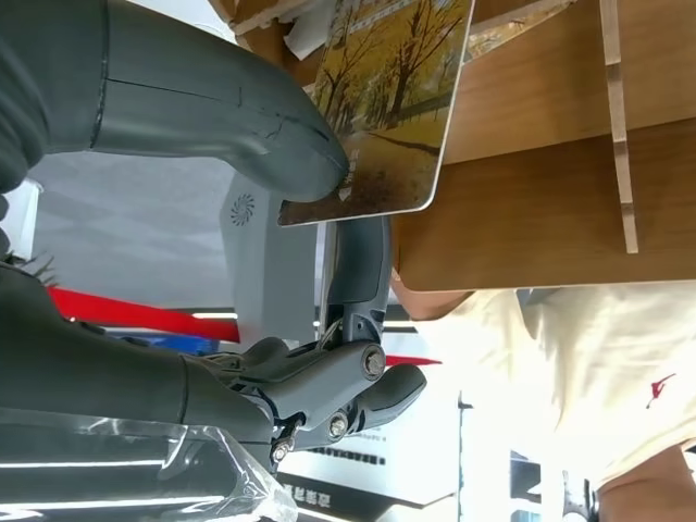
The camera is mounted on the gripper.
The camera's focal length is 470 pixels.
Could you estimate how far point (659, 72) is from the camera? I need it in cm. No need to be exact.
About 18cm
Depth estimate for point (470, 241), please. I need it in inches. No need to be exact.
About 9in
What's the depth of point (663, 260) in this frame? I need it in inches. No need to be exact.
About 7in
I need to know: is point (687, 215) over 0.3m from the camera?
No
